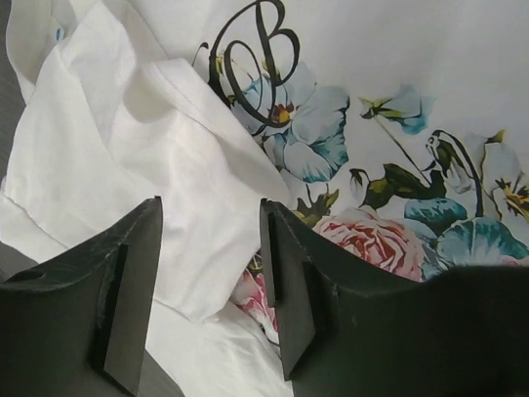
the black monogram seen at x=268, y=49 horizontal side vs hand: right
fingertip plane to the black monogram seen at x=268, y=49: 7.8 cm
